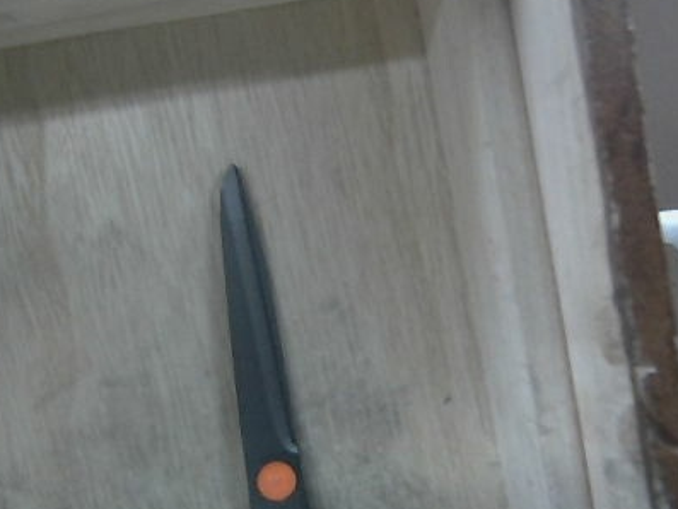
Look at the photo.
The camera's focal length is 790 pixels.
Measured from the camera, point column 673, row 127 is 32.4 cm away.
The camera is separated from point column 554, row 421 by 17.7 cm.
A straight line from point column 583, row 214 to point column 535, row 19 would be 4.1 cm long.
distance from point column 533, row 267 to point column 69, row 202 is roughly 11.4 cm
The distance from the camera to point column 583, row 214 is 15.6 cm.
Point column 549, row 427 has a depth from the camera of 17.7 cm.
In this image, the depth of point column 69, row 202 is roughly 20.0 cm.
